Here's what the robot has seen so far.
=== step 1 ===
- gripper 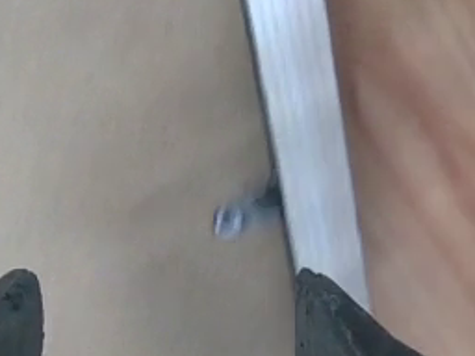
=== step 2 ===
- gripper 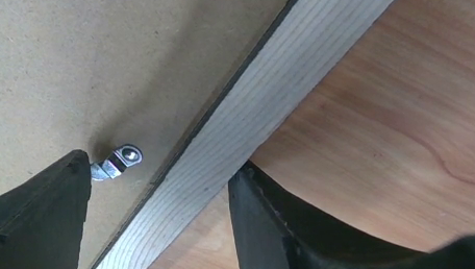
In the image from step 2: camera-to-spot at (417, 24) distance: 11.1 cm
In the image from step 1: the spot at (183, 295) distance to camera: 19.6 cm
